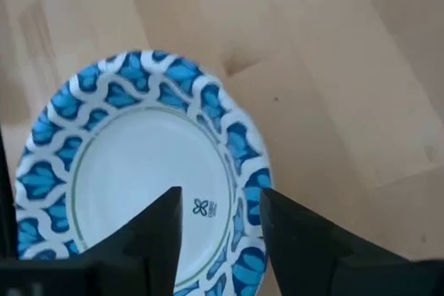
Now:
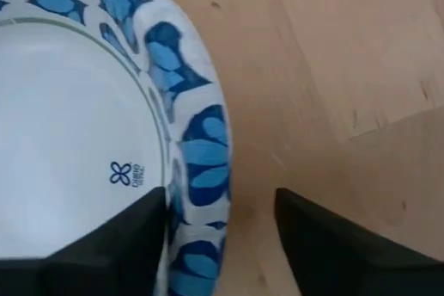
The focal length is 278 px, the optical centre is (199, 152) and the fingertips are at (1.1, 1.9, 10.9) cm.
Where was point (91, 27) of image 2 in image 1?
[191, 115]
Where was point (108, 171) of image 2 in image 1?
[192, 205]
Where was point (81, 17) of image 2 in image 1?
[185, 110]
